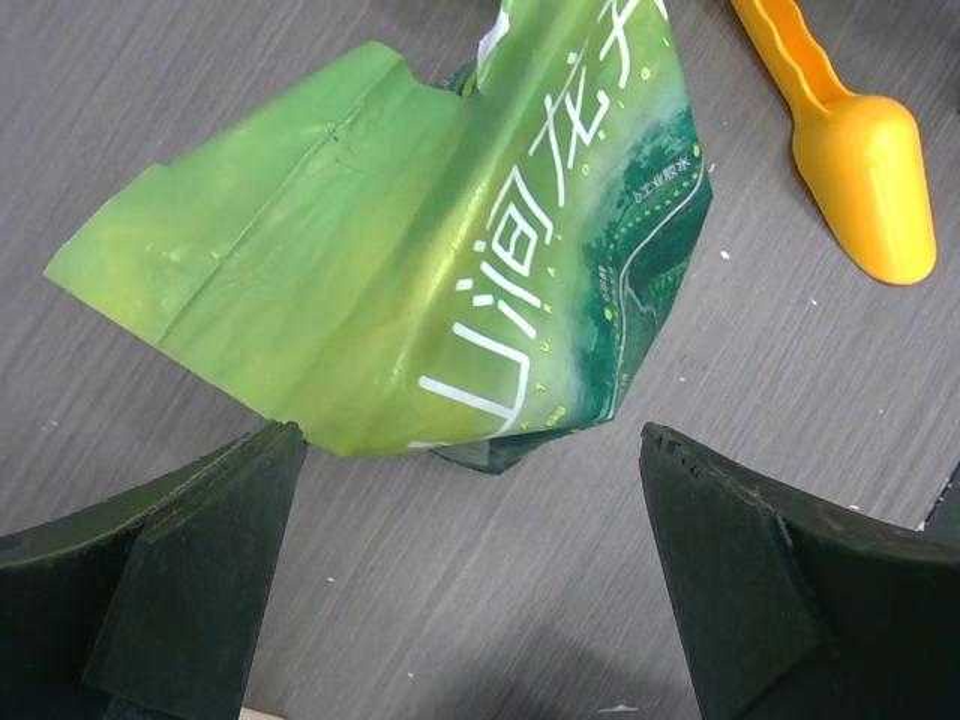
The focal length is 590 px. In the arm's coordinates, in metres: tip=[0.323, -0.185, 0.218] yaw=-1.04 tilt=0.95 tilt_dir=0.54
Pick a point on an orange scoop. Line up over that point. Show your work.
Orange scoop: at (858, 153)
Spot straight below the gripper: (469, 430)
Error right in the image ≈ 0.215 m
Error up in the image ≈ 0.149 m
Image right, in the arm's axes = (cos(yaw), sin(yaw)) = (cos(-1.04), sin(-1.04)) = (0.506, -0.862)
Image up, in the arm's axes = (-sin(yaw), cos(yaw)) = (0.862, 0.506)
Move = error right × image right + error up × image up = 0.215 × (0.506, -0.862) + 0.149 × (0.862, 0.506) = (0.237, -0.110) m
Goal = tip + move = (0.323, -0.185) + (0.237, -0.110) = (0.560, -0.295) m
Distance to move = √(0.237² + (-0.110)²) = 0.261 m
Lined up before the move (within 0.02 m)? 0.261 ≥ 0.02, so no
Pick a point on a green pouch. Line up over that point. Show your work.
Green pouch: at (405, 266)
Spot straight below the gripper: (469, 430)
Error right in the image ≈ -0.019 m
Error up in the image ≈ 0.047 m
Image right, in the arm's axes = (cos(yaw), sin(yaw)) = (cos(-1.04), sin(-1.04)) = (0.506, -0.862)
Image up, in the arm's axes = (-sin(yaw), cos(yaw)) = (0.862, 0.506)
Move = error right × image right + error up × image up = -0.019 × (0.506, -0.862) + 0.047 × (0.862, 0.506) = (0.031, 0.040) m
Goal = tip + move = (0.323, -0.185) + (0.031, 0.040) = (0.354, -0.145) m
Distance to move = √(0.031² + 0.040²) = 0.051 m
Lined up before the move (within 0.02 m)? 0.051 ≥ 0.02, so no
